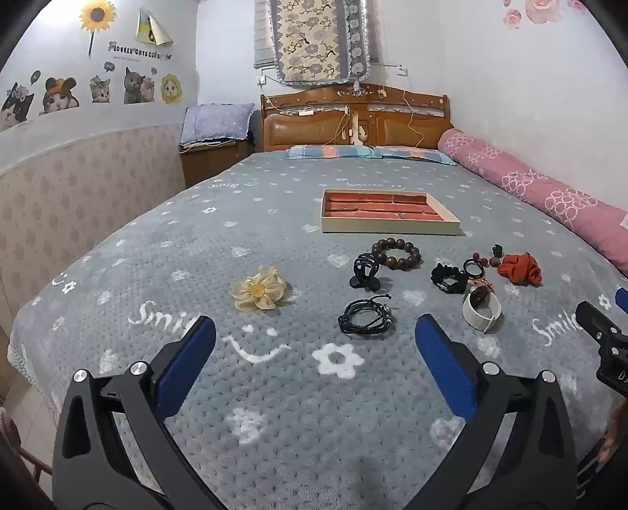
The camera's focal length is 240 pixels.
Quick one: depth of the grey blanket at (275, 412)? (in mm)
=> 185
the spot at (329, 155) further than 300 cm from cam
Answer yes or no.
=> no
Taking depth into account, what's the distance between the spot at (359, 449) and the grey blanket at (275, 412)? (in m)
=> 0.083
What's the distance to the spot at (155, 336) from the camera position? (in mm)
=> 246
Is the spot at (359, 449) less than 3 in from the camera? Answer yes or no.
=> no
